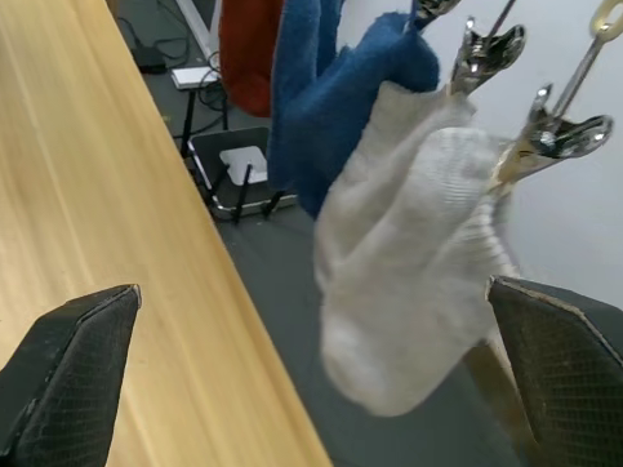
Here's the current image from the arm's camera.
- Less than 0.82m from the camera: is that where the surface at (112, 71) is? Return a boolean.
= true
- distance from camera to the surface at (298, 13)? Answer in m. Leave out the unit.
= 0.326
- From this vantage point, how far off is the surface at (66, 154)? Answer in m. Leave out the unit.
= 0.368
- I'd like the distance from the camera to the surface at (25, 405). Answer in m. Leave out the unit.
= 0.058
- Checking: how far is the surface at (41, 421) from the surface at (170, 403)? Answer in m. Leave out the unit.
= 0.254
